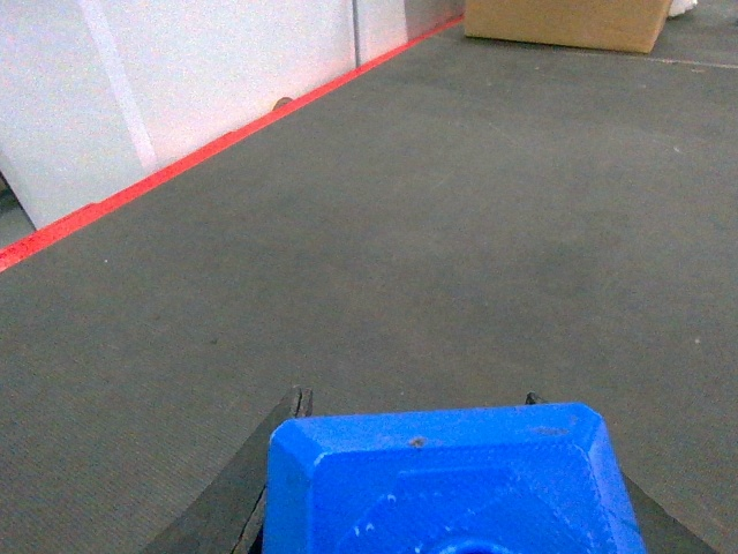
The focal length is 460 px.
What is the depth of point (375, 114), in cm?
82.9
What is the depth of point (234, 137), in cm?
77.8
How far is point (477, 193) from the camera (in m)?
0.593
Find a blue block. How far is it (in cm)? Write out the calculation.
Location: (524, 479)
Edges: (268, 478), (622, 478)
Apparent span = 622 − 268 = 354 px
True span ≈ 4.7 cm
Depth = focal length × true span / apparent span = 460 × 4.7 / 354 = 6.1 cm
